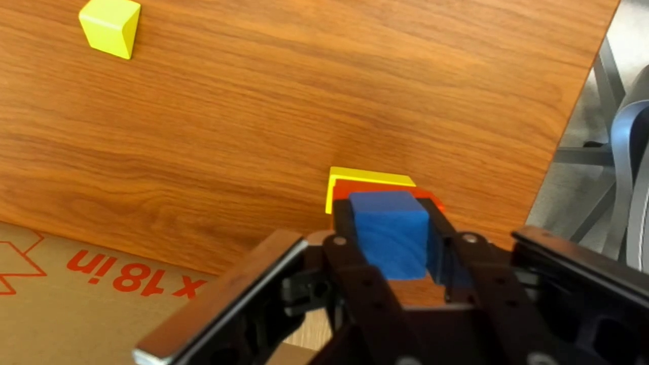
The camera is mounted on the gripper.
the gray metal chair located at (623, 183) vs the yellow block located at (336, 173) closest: The yellow block.
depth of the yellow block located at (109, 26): 25.1 cm.
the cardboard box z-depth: 29.0 cm.
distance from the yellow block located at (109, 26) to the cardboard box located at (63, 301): 21.0 cm.
